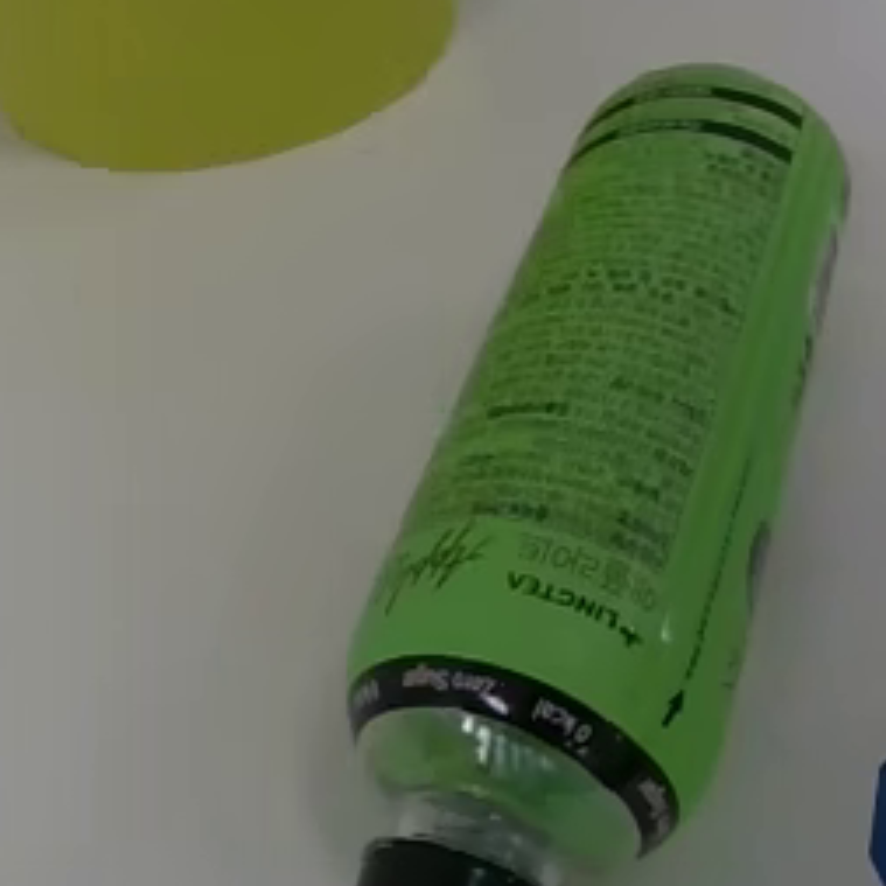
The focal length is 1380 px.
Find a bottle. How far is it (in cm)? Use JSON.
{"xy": [555, 642], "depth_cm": 20.3}
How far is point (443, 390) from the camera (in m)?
0.328
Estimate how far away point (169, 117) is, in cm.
39.6
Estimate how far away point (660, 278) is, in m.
0.253
